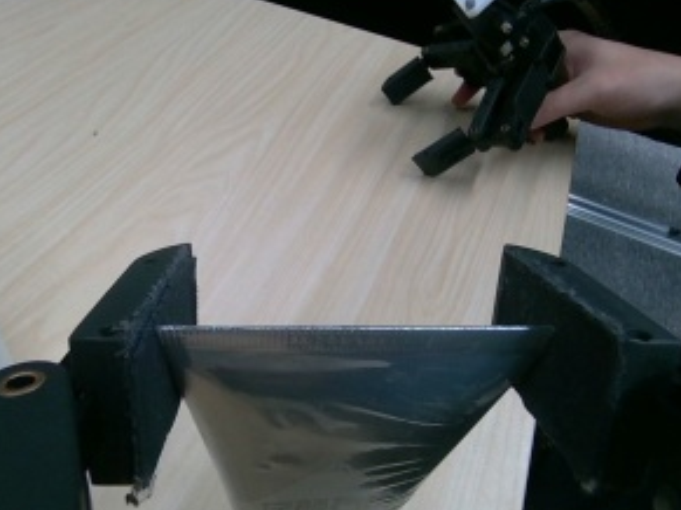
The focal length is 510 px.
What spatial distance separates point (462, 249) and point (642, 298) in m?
1.118

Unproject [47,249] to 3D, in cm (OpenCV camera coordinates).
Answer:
(-17.7, -0.3, 29.4)

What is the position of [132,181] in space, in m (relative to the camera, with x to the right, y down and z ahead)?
(-0.145, -0.051, 0.341)

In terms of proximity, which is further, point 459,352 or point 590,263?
point 590,263

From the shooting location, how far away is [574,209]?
142.5cm

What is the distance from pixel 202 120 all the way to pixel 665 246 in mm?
1368

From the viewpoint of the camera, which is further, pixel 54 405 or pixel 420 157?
pixel 420 157

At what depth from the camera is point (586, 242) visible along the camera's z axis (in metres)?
1.360

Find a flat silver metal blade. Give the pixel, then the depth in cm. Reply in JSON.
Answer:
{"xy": [333, 410], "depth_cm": 7.5}

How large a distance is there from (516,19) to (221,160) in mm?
219

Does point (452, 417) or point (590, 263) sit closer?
point (452, 417)

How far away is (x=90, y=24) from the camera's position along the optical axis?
471mm

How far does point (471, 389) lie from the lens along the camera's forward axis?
78mm

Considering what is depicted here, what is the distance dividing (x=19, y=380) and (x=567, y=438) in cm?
7.9

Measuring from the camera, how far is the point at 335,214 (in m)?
0.351

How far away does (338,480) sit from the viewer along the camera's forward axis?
0.090 meters

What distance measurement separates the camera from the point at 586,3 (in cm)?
35.1

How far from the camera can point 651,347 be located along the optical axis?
69 millimetres
